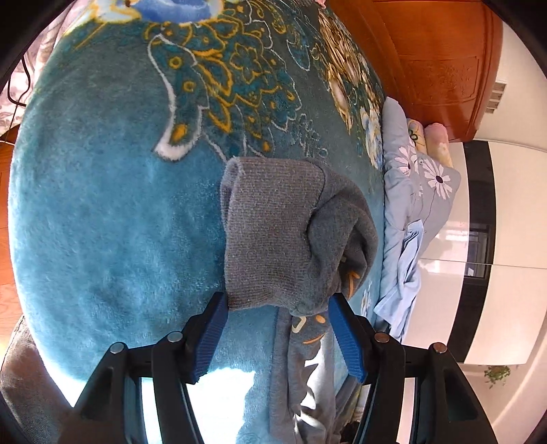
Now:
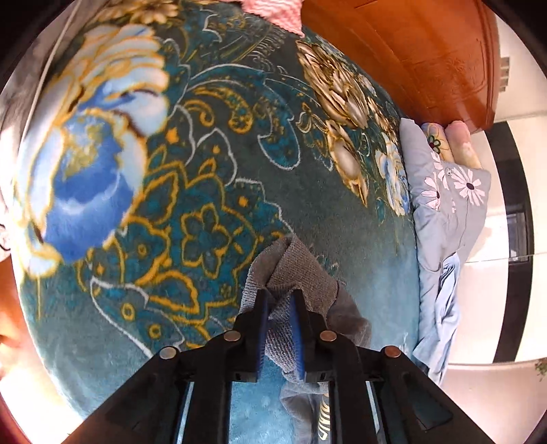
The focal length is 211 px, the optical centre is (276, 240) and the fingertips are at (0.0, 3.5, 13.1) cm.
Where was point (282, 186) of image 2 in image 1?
[297, 73]
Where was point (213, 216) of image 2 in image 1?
[254, 55]
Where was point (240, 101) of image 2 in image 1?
[280, 18]
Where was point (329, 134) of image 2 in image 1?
[330, 71]
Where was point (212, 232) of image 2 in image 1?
[252, 61]
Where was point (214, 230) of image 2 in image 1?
[254, 61]
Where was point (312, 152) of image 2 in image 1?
[317, 72]
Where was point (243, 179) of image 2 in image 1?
[275, 52]
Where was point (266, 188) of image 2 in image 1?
[287, 66]
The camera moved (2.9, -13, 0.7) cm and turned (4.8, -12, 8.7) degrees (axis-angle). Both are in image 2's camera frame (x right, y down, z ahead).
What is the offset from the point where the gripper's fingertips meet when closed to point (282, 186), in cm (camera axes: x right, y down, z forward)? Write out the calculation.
In image 1: (297, 73)
Lens distortion: too large to triangulate
Estimated depth ≈ 18.4 cm
Right of the camera = (x − centre x) × depth ÷ focal length = (282 − 276) × 18.4 ÷ 211 = 0.5 cm
Down from the camera = (y − centre y) × depth ÷ focal length = (186 − 240) × 18.4 ÷ 211 = -4.7 cm
Offset = (right, down, depth) − fingertips = (0.5, -4.7, 18.4) − (0.0, 3.5, 13.1) = (0.5, -8.2, 5.3) cm
Between the fingers? no
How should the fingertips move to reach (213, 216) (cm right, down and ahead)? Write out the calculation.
In image 1: (254, 55)
Lens distortion: too large to triangulate
Estimated depth ≈ 13.7 cm
Right of the camera ≈ -4.3 cm
Down from the camera ≈ -1.6 cm
Offset = (right, down, depth) − fingertips = (-4.3, -1.6, 13.7) − (0.0, 3.5, 13.1) = (-4.3, -5.1, 0.6) cm
Between the fingers? no
